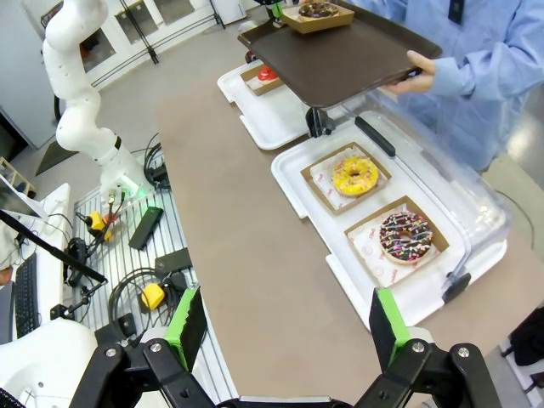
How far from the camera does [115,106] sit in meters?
3.109

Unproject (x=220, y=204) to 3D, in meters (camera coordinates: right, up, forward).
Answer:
(-0.127, 0.014, 0.694)

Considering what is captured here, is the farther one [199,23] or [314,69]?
[199,23]

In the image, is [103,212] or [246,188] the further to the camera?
[103,212]

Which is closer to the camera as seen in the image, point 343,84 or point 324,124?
point 343,84

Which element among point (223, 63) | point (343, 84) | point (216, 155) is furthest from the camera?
point (223, 63)

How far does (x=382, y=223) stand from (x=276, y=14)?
1.744ft

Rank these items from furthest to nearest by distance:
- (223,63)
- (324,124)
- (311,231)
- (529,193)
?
(223,63) → (529,193) → (324,124) → (311,231)

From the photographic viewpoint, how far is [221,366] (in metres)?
0.621

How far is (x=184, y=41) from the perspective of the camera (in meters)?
3.656

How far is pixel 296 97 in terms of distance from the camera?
32.77 inches

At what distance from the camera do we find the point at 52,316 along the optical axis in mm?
736

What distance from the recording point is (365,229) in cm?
55.5

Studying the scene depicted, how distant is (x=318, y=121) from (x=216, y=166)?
0.280m

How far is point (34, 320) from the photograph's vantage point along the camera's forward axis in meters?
0.744

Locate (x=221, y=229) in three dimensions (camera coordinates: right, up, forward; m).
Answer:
(-0.118, -0.039, 0.656)

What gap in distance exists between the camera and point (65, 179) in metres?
2.662

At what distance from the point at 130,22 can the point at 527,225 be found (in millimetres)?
4597

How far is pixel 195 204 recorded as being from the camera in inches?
28.17

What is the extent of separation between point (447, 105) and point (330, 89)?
31.8 centimetres

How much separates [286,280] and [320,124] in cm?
34.7

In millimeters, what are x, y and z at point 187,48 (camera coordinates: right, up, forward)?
(-1136, 2079, 3458)

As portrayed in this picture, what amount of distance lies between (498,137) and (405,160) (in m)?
0.390
